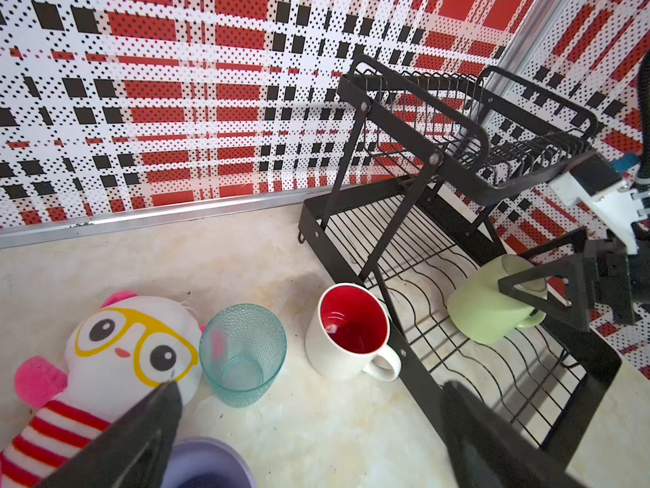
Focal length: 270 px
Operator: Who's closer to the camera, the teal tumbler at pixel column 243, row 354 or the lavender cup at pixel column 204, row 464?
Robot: lavender cup
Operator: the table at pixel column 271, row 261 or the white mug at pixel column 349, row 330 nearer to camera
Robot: white mug
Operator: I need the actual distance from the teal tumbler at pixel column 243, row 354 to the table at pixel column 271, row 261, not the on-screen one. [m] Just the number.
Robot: 0.148
